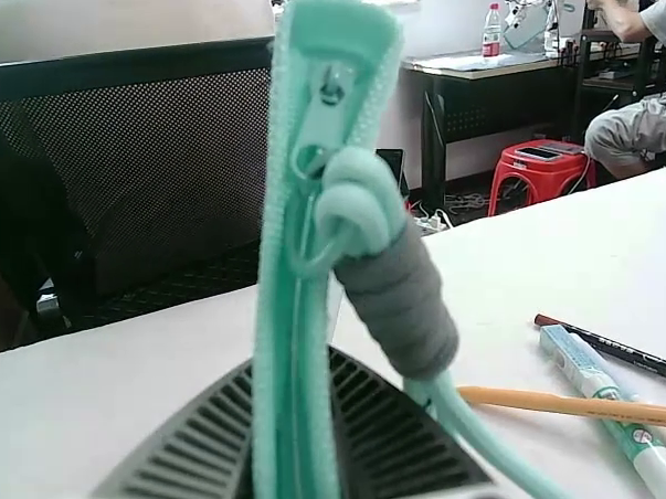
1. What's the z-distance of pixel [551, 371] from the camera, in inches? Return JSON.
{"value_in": 13.2}
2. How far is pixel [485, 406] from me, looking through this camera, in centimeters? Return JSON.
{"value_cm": 31.9}
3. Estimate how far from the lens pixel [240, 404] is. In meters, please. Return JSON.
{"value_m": 0.101}
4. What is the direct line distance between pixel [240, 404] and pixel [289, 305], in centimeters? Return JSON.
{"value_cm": 2.5}
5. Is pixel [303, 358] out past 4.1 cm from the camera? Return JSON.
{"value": true}
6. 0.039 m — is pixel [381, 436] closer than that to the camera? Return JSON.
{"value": false}
